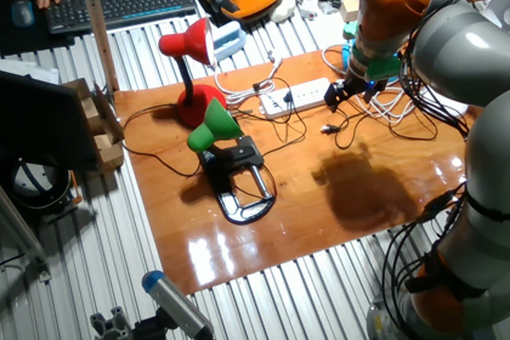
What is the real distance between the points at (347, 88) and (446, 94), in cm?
38.7
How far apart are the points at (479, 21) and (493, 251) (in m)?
0.354
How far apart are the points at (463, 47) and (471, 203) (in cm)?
23.4
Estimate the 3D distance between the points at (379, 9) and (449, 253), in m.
0.439
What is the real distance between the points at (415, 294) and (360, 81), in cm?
47.1
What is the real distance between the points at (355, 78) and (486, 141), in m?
0.513
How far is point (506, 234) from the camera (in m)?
0.818
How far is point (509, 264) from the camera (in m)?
0.856
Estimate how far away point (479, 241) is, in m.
0.859
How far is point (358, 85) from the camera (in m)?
1.207
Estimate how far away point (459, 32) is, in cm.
83.1
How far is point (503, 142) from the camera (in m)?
0.702
